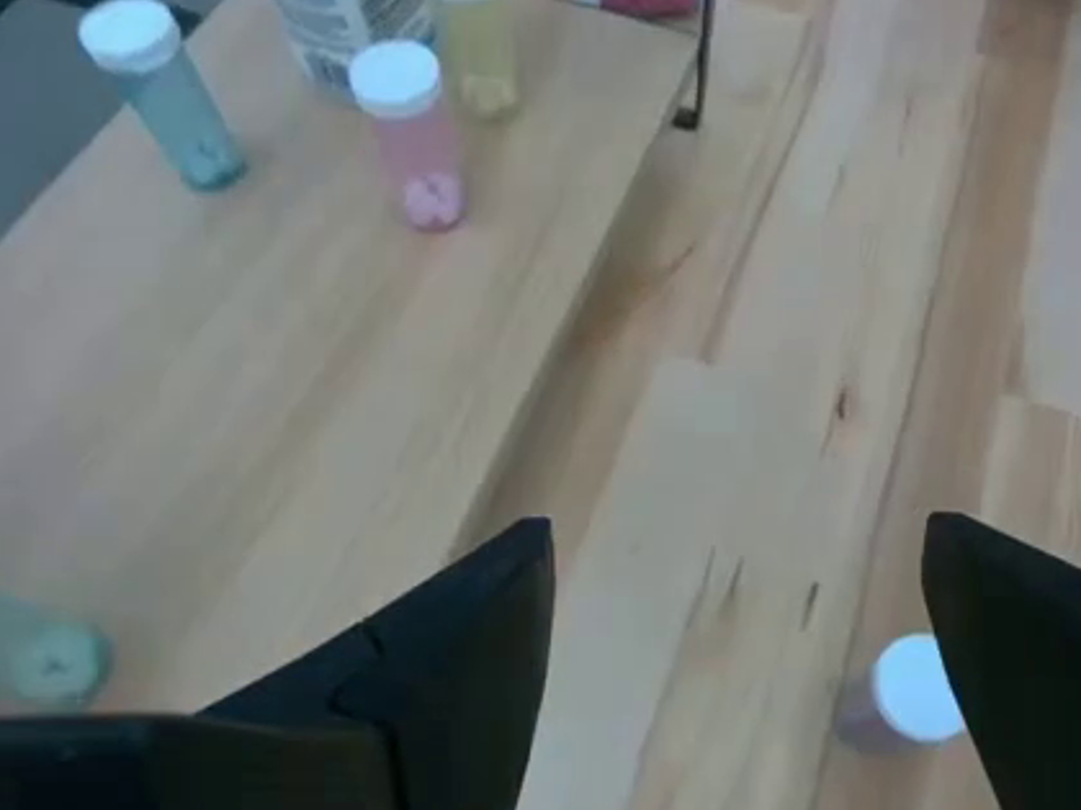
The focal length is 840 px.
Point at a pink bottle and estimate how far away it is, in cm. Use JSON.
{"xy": [392, 68], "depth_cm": 24.6}
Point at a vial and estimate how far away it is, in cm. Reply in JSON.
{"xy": [129, 29], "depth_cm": 24.9}
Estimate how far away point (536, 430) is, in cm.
31.1
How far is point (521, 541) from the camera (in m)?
0.096
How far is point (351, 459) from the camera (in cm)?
25.5
